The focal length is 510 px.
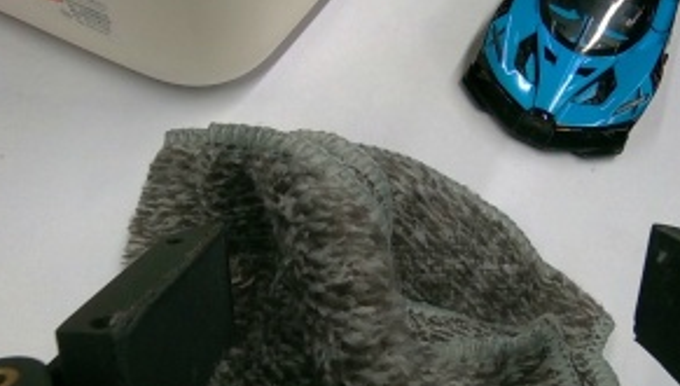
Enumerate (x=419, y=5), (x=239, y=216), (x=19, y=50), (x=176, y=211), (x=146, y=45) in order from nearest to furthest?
(x=239, y=216) → (x=176, y=211) → (x=146, y=45) → (x=19, y=50) → (x=419, y=5)

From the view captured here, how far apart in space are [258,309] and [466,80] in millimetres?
137

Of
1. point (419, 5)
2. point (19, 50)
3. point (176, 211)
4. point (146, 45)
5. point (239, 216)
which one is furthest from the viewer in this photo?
point (419, 5)

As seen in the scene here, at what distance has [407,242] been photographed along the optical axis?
13.5 cm

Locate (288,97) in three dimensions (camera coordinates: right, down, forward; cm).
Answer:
(-1.9, -3.6, 19.7)

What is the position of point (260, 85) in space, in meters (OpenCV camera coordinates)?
(-0.030, -0.041, 0.199)

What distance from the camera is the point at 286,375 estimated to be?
0.097m

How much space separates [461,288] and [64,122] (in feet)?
0.485

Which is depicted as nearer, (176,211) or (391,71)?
(176,211)

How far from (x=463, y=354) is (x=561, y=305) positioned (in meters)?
0.047

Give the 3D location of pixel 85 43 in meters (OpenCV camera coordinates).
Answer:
(-0.086, -0.051, 0.185)

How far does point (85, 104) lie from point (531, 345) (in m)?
0.171

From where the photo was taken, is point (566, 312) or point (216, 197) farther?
point (566, 312)

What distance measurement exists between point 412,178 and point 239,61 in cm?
7.6

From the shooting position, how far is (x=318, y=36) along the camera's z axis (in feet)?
0.700

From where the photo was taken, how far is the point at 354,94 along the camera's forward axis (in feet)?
0.651

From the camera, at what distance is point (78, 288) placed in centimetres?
15.8

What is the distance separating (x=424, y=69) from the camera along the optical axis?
0.206m

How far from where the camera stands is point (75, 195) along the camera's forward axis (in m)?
0.174

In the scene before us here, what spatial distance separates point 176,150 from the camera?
15.3 centimetres

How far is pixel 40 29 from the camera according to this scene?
0.686 ft

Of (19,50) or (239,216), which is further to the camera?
(19,50)

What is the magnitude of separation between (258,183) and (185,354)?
0.040 m
